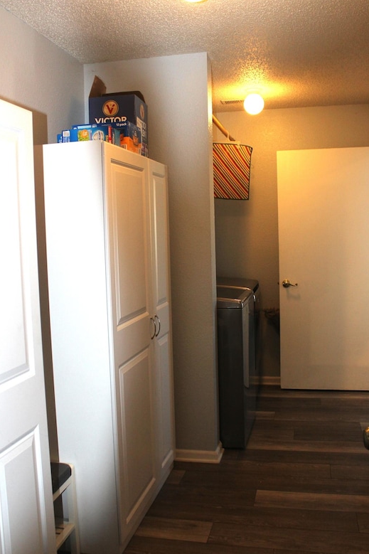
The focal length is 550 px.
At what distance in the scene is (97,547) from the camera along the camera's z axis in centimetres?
242

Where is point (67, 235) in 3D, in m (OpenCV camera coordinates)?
(-0.50, -0.18, 2.32)

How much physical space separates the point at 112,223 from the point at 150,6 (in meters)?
1.01

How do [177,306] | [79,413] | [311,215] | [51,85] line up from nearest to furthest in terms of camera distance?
[79,413]
[51,85]
[177,306]
[311,215]

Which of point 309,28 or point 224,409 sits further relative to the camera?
point 224,409

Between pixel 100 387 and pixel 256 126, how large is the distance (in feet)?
10.8

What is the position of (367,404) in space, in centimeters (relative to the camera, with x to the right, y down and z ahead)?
(142, 99, 428)

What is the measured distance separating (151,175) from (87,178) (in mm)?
662

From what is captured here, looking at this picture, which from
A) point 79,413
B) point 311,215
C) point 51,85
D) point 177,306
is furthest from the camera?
point 311,215

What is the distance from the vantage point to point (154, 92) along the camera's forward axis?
10.6 feet

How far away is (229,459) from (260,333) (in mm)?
1694

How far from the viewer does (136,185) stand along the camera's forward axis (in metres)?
2.62

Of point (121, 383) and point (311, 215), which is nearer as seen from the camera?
point (121, 383)

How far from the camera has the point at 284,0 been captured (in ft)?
7.91

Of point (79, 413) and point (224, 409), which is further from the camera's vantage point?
point (224, 409)

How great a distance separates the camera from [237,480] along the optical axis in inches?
122

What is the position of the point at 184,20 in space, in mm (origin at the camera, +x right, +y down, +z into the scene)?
(0, -1243, 2612)

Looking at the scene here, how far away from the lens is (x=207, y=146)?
10.6 ft

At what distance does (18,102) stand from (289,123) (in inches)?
116

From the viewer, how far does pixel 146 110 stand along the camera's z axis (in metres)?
3.04

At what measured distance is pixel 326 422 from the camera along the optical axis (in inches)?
154

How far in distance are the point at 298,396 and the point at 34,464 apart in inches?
124

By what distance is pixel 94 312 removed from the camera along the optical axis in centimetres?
231
